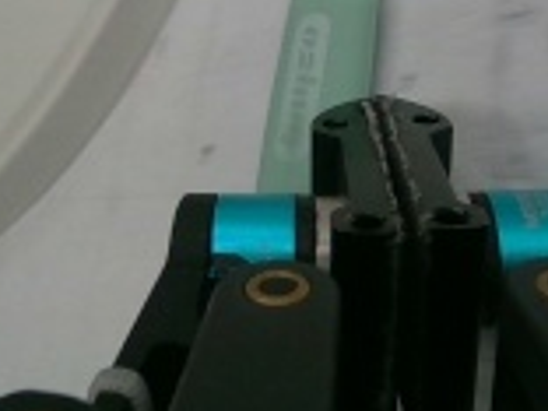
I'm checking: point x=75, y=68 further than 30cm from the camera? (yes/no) No
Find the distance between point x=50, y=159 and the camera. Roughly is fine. Approximately 16cm
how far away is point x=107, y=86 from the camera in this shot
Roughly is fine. Approximately 16cm
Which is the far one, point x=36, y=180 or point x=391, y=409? Point x=36, y=180
